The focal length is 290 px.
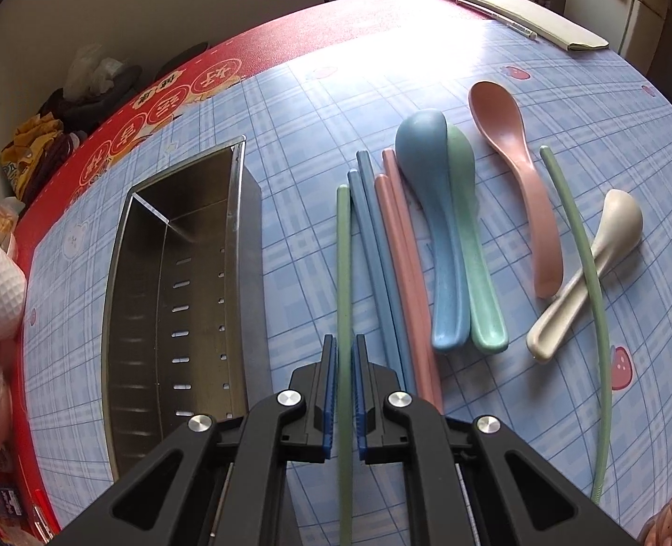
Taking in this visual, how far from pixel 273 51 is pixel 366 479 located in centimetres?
40.1

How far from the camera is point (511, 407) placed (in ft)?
0.343

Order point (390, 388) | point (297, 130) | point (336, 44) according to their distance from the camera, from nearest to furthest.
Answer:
point (390, 388), point (297, 130), point (336, 44)

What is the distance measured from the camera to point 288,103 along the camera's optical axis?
0.210m

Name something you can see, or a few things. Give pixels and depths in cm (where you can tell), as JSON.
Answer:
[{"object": "green chopstick", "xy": [343, 257], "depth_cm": 14.3}, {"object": "green spoon", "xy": [477, 257], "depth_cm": 12.8}, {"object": "steel utensil holder", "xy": [250, 262], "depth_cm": 13.4}, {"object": "beige spoon", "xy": [613, 224]}, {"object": "pink spoon", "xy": [509, 129], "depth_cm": 14.3}, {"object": "blue spoon", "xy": [433, 190], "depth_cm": 13.7}]

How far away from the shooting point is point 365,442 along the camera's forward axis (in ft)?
0.223

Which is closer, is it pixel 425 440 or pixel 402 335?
pixel 425 440

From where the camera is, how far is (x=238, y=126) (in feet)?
0.701

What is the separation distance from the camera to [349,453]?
11.2 cm

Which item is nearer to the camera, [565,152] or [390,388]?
[390,388]

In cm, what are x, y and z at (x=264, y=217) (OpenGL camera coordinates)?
(-4.3, 3.4, -17.0)

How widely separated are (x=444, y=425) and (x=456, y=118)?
7.41 inches

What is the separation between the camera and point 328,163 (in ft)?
0.573

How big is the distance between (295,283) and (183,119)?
24.1cm

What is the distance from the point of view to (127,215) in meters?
0.148

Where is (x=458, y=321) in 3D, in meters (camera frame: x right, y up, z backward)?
(0.050, -0.020, -0.111)

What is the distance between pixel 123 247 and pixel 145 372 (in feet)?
0.251

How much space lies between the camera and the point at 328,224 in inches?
6.23
